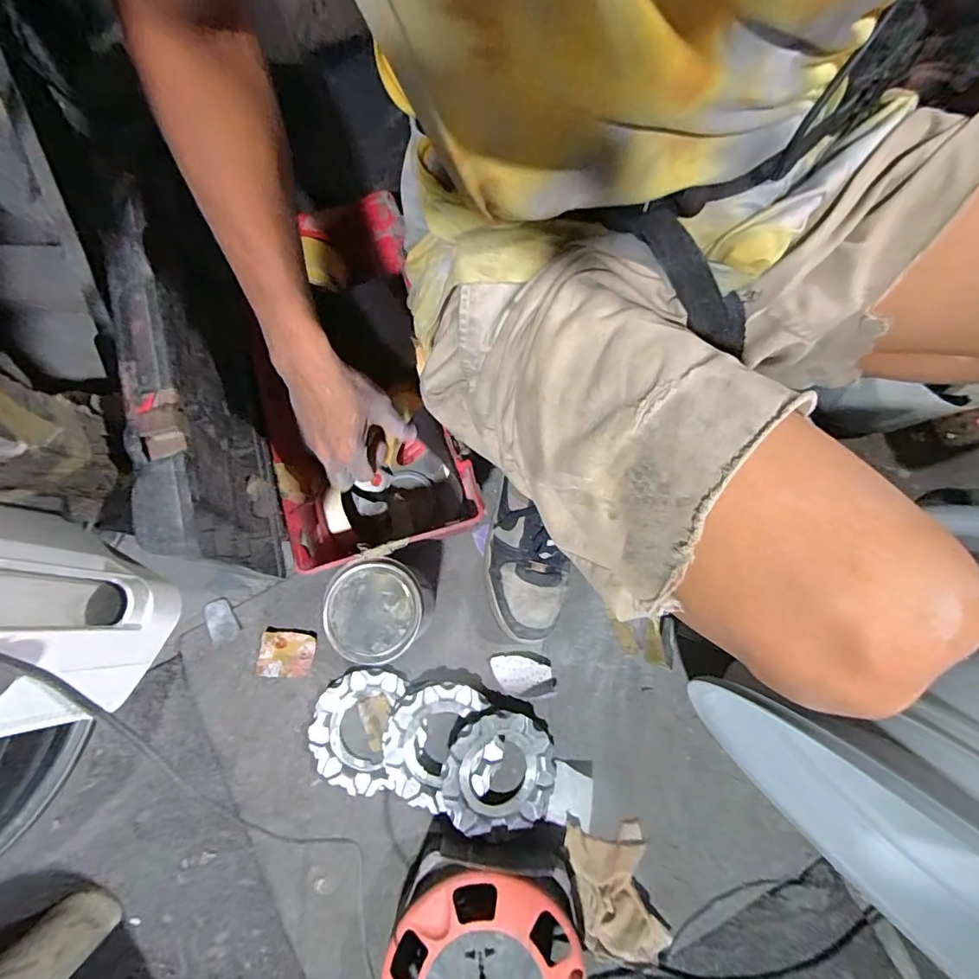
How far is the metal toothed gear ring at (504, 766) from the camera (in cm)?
57.0
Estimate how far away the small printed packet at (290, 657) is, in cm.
61.2
